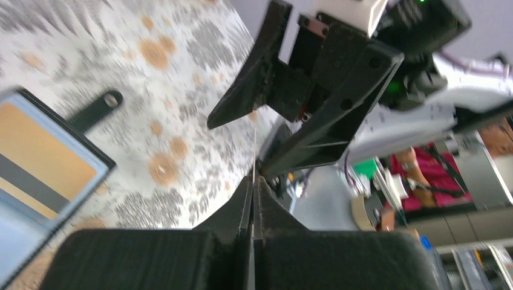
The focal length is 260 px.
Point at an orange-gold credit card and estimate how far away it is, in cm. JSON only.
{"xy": [47, 174], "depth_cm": 20.8}
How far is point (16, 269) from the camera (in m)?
0.177
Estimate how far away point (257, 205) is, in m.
0.098
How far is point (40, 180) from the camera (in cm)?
20.3
